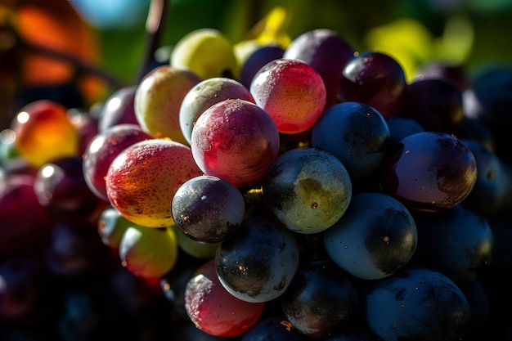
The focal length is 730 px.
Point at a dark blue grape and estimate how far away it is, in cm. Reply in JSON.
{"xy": [372, 236], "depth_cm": 13.6}
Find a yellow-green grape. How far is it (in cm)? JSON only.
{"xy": [163, 100], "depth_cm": 15.6}
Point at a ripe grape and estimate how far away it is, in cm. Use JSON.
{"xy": [149, 180], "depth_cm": 14.2}
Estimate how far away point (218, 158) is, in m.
0.135
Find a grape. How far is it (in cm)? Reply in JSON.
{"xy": [428, 171], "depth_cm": 14.0}
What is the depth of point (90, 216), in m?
0.177
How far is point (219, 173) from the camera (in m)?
0.138
